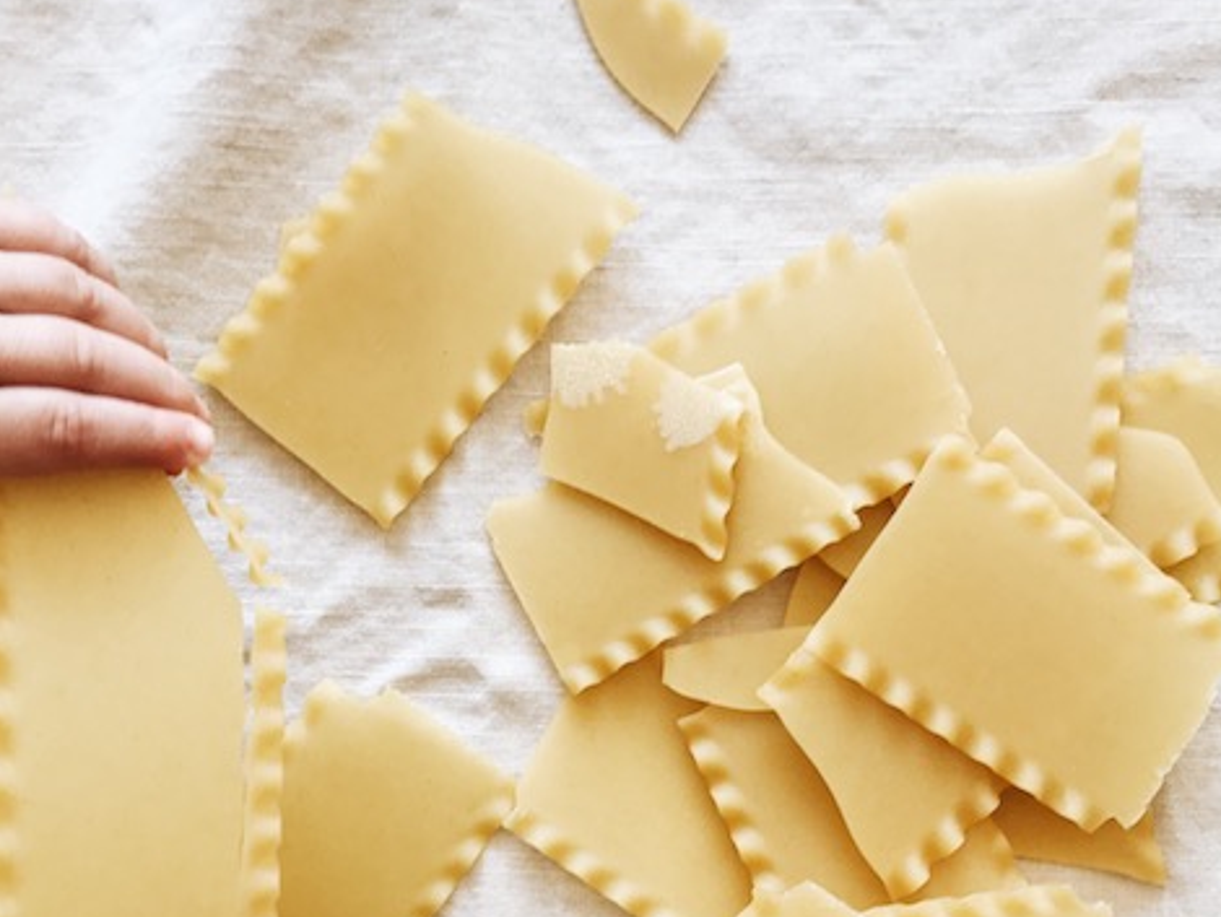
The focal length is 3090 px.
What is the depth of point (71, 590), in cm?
51.9
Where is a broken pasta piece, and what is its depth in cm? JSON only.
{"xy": [406, 302], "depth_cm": 56.9}
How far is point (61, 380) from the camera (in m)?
0.524
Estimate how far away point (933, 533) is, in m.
0.553
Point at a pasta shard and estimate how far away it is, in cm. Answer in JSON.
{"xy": [102, 879], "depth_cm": 51.8}
